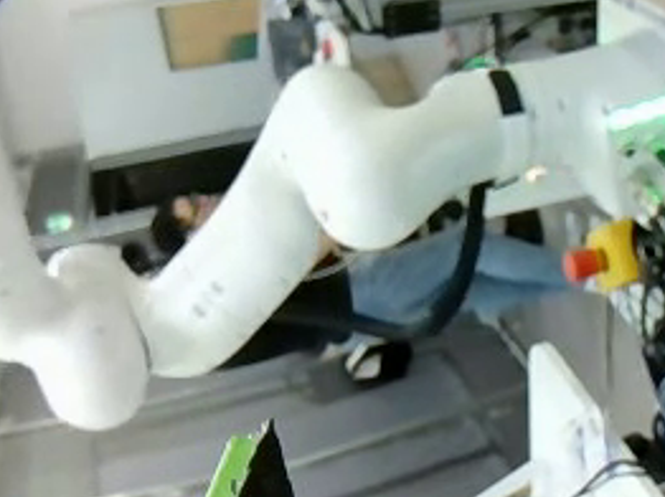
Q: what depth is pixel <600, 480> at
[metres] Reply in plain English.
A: Seen from the camera, pixel <600, 480> lies at a depth of 1.027 m.
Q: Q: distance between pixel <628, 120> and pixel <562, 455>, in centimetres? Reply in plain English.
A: The distance of pixel <628, 120> from pixel <562, 455> is about 49.8 cm.
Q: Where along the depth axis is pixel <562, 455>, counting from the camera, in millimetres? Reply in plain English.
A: From where the picture was taken, pixel <562, 455> is about 1171 mm away.
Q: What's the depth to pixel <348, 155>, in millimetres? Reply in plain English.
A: Seen from the camera, pixel <348, 155> lies at a depth of 817 mm.
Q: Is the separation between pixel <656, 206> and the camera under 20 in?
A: Nope.
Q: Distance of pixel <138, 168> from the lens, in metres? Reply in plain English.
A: The distance between the lens and pixel <138, 168> is 5.966 m.
